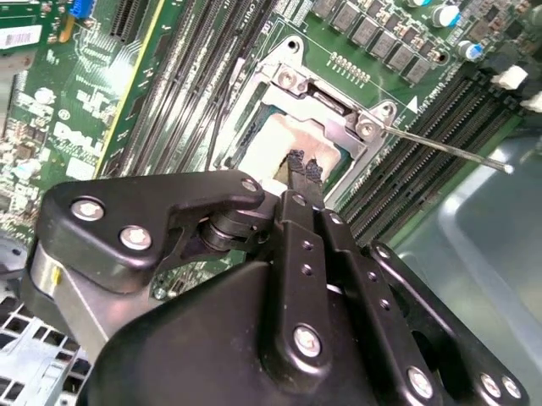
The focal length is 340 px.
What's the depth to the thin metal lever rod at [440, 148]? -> 12.8 cm
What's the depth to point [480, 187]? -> 18.0 cm
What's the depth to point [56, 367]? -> 23.0 cm
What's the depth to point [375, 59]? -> 15.4 cm
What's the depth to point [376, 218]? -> 19.8 cm
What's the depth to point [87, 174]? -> 18.8 cm
